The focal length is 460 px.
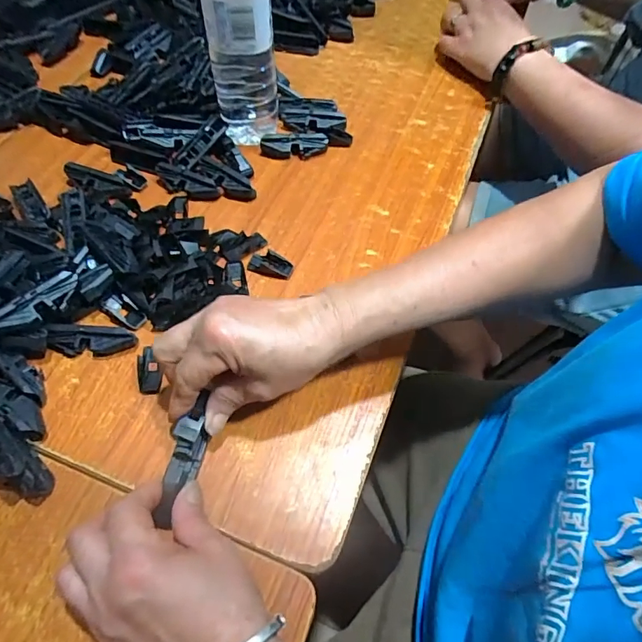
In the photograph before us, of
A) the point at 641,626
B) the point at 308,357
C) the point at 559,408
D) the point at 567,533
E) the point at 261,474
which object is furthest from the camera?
the point at 261,474

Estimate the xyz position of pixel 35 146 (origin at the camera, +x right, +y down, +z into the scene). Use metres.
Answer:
(-0.328, -0.200, 0.531)

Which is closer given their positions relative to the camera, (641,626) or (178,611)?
(641,626)

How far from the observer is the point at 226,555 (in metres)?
0.263

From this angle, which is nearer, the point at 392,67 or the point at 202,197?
the point at 202,197

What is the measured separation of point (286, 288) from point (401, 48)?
1.441 feet

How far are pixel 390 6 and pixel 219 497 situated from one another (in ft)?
2.426

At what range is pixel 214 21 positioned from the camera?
0.428 meters

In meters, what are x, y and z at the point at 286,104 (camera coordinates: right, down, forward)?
(-0.041, -0.252, 0.547)

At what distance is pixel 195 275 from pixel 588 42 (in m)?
0.877

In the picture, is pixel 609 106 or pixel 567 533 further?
pixel 609 106

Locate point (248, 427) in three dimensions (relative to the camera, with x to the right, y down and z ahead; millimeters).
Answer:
(-55, 81, 347)

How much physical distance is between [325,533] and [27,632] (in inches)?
7.70

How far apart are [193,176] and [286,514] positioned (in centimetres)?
34.4

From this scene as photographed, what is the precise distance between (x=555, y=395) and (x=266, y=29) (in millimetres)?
404

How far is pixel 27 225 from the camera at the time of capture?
0.437m

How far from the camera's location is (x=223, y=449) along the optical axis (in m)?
0.339

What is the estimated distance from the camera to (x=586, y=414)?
226 mm

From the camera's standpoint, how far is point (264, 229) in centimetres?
46.2

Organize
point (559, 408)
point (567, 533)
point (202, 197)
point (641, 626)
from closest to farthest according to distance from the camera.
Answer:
point (641, 626)
point (567, 533)
point (559, 408)
point (202, 197)

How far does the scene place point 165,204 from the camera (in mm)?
481

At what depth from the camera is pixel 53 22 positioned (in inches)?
25.93

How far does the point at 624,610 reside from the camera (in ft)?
0.572
